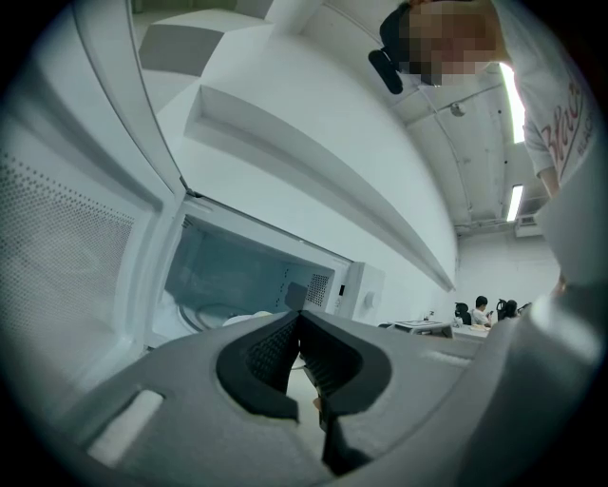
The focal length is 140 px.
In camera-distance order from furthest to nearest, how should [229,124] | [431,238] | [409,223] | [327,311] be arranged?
[431,238] → [409,223] → [229,124] → [327,311]

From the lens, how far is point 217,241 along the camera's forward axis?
1.313 ft

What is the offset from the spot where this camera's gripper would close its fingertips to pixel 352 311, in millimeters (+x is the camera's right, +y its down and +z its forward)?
(95, 90, 152)

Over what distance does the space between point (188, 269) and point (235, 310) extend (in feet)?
0.571

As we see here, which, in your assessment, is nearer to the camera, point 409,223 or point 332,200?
point 332,200

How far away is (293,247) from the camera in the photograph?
242mm

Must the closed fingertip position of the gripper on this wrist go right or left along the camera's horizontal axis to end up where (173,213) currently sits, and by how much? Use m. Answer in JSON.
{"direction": "left", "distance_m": 0.166}

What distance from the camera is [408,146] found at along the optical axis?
122.9cm

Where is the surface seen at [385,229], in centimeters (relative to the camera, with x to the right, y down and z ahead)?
(63.5, -8.4, 100.0)

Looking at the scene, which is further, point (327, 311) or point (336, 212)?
point (336, 212)

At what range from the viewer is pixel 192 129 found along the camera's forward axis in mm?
429

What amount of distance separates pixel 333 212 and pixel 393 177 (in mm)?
558

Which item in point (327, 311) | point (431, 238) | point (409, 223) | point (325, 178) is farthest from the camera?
point (431, 238)

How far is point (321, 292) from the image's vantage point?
29.5 centimetres

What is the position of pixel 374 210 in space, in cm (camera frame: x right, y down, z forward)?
(49.1, -20.2, 89.3)

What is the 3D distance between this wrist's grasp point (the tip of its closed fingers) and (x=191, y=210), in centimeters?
19.5

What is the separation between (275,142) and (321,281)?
636 mm

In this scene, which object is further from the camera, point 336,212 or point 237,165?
point 336,212

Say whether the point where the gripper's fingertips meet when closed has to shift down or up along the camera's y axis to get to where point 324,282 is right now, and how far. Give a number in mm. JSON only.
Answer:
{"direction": "down", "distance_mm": 39}

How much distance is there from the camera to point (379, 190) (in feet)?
2.368

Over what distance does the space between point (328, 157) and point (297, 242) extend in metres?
0.536

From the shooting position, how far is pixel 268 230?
8.72 inches

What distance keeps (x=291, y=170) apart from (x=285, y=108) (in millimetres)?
278

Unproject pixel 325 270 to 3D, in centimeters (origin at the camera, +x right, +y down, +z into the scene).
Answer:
(5.2, 6.7, 31.3)

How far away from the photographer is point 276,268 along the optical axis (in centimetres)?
48.6

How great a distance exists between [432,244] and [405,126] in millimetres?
1555

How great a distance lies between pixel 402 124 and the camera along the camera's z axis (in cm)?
130.1
